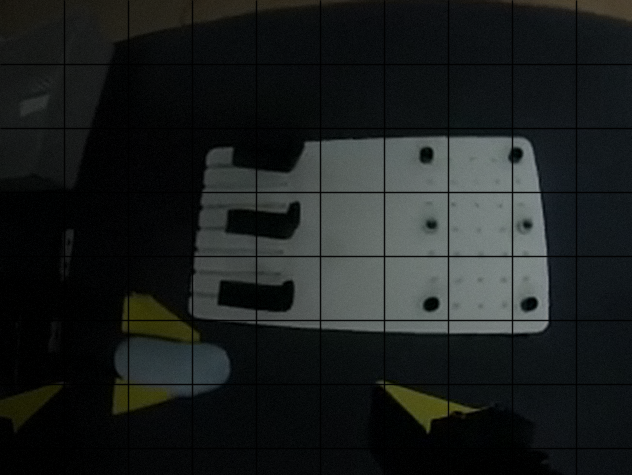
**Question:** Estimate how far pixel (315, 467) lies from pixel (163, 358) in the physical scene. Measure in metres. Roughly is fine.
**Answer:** 0.19 m.

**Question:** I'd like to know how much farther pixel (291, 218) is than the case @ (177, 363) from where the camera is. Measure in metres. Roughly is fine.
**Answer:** 0.14 m.

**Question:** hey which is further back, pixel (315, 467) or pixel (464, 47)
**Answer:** Pixel (464, 47).

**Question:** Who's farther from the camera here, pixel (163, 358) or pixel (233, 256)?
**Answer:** Pixel (233, 256).

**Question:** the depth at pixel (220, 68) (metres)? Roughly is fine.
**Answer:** 0.41 m.

